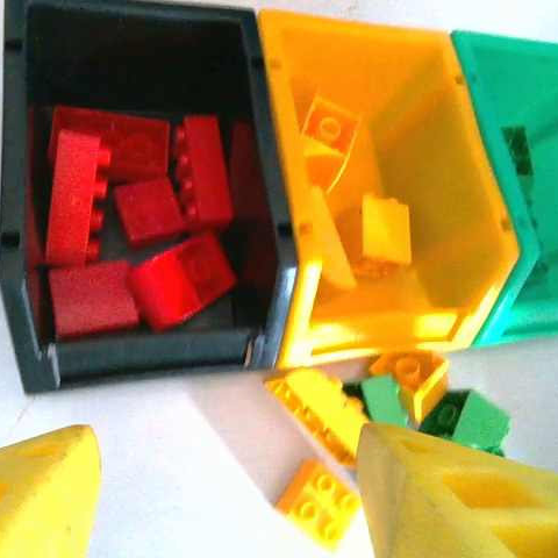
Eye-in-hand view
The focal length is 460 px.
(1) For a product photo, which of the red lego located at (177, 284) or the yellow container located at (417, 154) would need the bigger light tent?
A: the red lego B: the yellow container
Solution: B
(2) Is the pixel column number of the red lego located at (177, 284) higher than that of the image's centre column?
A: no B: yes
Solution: A
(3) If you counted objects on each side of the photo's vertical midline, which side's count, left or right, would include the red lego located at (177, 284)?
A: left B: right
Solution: A
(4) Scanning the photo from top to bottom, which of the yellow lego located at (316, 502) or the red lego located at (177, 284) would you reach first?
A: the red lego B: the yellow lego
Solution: A
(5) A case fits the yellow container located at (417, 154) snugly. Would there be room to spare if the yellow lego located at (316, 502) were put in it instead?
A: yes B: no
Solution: A
